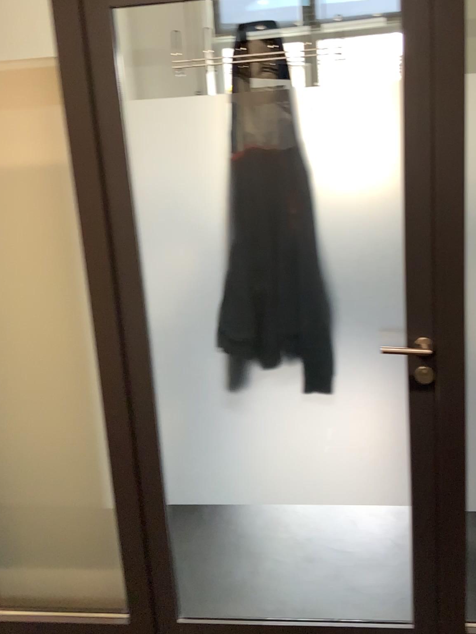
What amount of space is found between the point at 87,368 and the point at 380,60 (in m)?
1.23

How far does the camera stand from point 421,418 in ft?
6.12

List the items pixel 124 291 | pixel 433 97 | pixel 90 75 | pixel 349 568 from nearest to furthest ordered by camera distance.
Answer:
pixel 433 97 < pixel 90 75 < pixel 124 291 < pixel 349 568

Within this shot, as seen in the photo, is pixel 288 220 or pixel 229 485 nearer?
pixel 288 220

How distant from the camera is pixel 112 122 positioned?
178cm

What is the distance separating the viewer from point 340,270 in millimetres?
1827

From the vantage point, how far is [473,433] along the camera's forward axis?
6.20ft

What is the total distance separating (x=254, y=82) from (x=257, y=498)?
121cm

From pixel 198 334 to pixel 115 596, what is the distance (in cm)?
105

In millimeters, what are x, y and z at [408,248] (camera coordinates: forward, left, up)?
(1754, -462, 185)

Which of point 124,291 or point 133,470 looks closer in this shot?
point 124,291

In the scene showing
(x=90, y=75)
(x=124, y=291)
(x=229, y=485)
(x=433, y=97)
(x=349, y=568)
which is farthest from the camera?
(x=349, y=568)

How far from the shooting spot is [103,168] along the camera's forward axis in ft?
5.93

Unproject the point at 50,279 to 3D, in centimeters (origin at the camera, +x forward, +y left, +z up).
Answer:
(200, 57, 12)

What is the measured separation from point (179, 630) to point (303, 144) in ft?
5.27

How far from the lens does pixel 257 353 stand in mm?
1970

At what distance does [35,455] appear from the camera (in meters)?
2.20

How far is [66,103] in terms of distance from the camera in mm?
1747

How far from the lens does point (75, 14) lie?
168cm

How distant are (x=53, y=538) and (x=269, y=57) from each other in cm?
172

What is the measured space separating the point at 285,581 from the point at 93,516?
0.75 metres

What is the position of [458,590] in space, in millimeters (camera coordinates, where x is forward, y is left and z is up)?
(2002, -662, -823)

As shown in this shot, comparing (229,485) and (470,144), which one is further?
(229,485)
